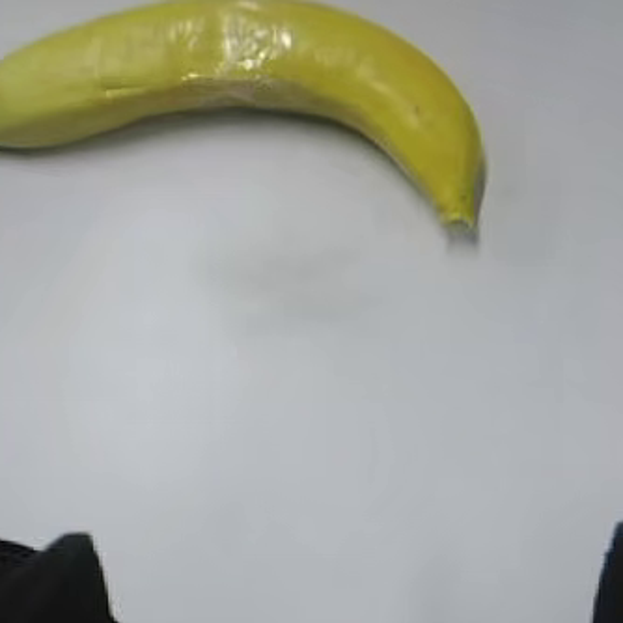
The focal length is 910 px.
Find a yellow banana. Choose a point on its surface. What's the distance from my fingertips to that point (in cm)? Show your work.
Where the fingertips would meet: pixel (357, 605), depth ≈ 12.1 cm
Yellow banana: pixel (234, 77), depth ≈ 29.2 cm
Forward = object depth − fingertip depth = 29.2 − 12.1 = 17.1 cm
Right of the fingertips ≈ -4.1 cm
Down from the fingertips ≈ -13.2 cm
Total distance = √(forward² + right² + down²) = √(17.1² + (-4.1)² + (-13.2)²) = 22.0 cm
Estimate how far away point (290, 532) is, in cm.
30.4
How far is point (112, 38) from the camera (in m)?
0.291
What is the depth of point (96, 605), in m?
0.115
